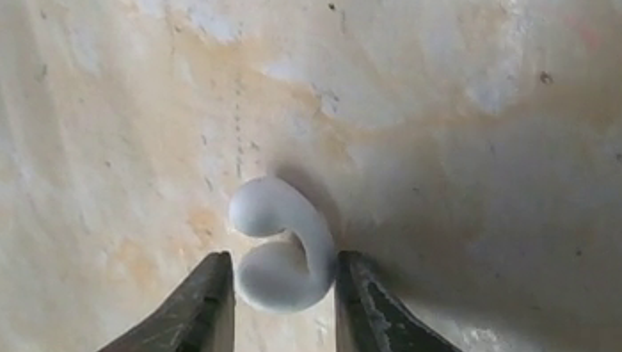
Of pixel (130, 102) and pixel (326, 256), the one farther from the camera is pixel (130, 102).
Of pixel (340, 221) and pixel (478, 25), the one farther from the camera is pixel (340, 221).
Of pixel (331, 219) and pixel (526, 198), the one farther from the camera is pixel (331, 219).
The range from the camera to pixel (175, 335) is 9.9 cm.
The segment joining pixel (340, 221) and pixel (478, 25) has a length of 5.4 cm.
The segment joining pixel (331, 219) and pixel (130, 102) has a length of 6.8 cm.
